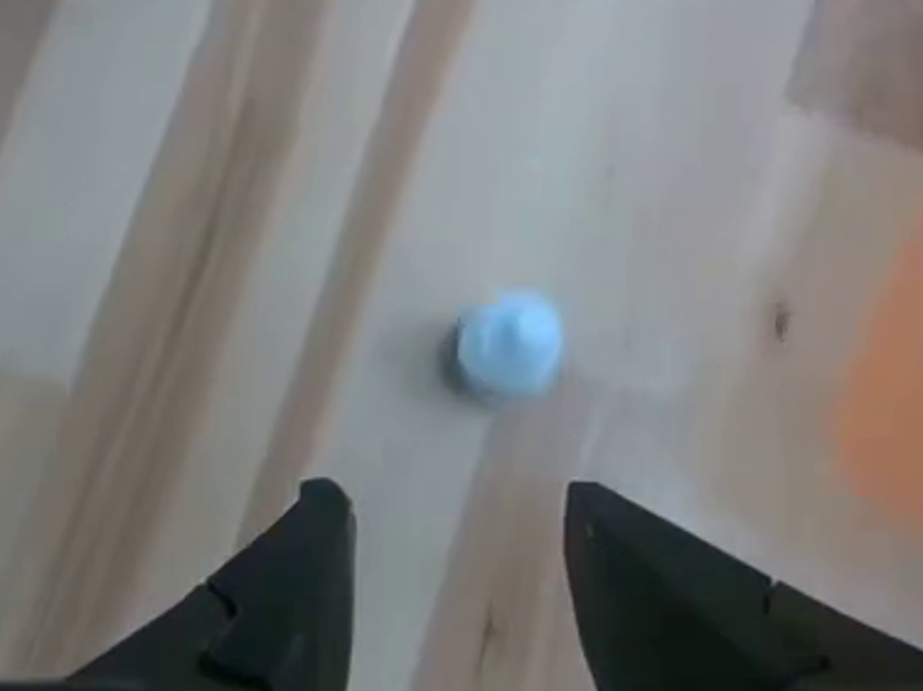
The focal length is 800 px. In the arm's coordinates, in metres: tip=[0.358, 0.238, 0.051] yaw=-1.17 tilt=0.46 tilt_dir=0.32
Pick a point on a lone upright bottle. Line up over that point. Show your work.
Lone upright bottle: pixel (510, 347)
Spot straight below the gripper: (422, 489)
Offset right in the image ~ 0.011 m
Offset up in the image ~ 0.024 m
Image right, in the arm's axes = (cos(yaw), sin(yaw)) = (cos(-1.17), sin(-1.17)) = (0.390, -0.921)
Image up, in the arm's axes = (-sin(yaw), cos(yaw)) = (0.921, 0.390)
Move = offset right * image right + offset up * image up = 0.011 * (0.390, -0.921) + 0.024 * (0.921, 0.390) = (0.026, -0.001) m
Target = tip + move = (0.358, 0.238) + (0.026, -0.001) = (0.384, 0.237) m
Distance to move = sqrt(0.026**2 + (-0.001)**2) = 0.026 m
Lined up already (within 0.02 m)? 0.026 >= 0.02, so no
